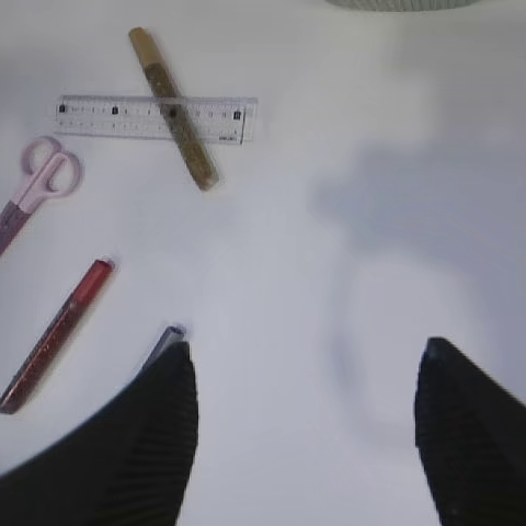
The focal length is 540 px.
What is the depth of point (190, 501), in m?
0.35
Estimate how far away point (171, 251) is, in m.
0.37
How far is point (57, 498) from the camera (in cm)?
6.5
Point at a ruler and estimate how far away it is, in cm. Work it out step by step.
Position in the image: (224, 121)
Edge pixels: (155, 138), (156, 98)
Apparent size = sqrt((156 - 155)^2 + (138 - 98)^2) = 40 px
Actual size ≈ 2.8 cm
Depth = focal length * actual size / apparent size = 540 * 2.8 / 40 = 37.8 cm
